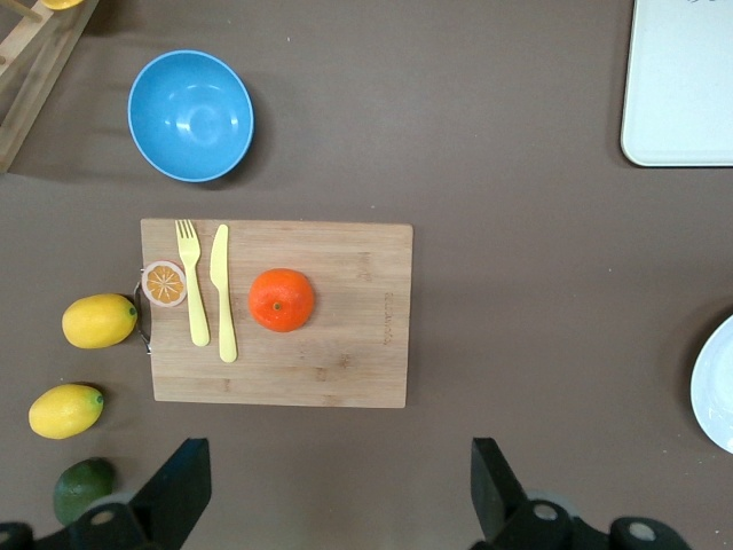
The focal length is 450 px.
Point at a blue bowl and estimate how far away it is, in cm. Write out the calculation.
Position in the image: (189, 105)
Edge pixels: (190, 50), (190, 181)
Size in pixels = 181 - 50 = 131 px
Actual size ~ 13.7 cm
Distance from the camera = focal length * actual size / size in pixels = 450 * 13.7 / 131 = 47.1 cm
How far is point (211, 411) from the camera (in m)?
0.596
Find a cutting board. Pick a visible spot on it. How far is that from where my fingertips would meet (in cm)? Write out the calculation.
Where the fingertips would meet: pixel (342, 447), depth ~ 16.4 cm
Cutting board: pixel (345, 360), depth ~ 57.0 cm
Ahead = object depth - fingertip depth = 57.0 - 16.4 = 40.6 cm
Right of the fingertips ~ -2.2 cm
Down from the fingertips ~ 4.1 cm
Total distance = sqrt(ahead**2 + right**2 + down**2) = sqrt(40.6**2 + (-2.2)**2 + 4.1**2) = 40.9 cm
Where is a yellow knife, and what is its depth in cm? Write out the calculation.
Position in the image: (220, 262)
Edge pixels: (217, 229), (226, 361)
Size in pixels = sqrt((226 - 217)**2 + (361 - 229)**2) = 132 px
Actual size ~ 16.7 cm
Distance from the camera = focal length * actual size / size in pixels = 450 * 16.7 / 132 = 56.9 cm
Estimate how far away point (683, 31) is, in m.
0.502
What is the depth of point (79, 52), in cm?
51.4
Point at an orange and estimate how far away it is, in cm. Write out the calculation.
Position in the image: (281, 292)
Edge pixels: (249, 300), (314, 300)
Size in pixels = 314 - 249 = 65 px
Actual size ~ 7.4 cm
Distance from the camera = focal length * actual size / size in pixels = 450 * 7.4 / 65 = 51.2 cm
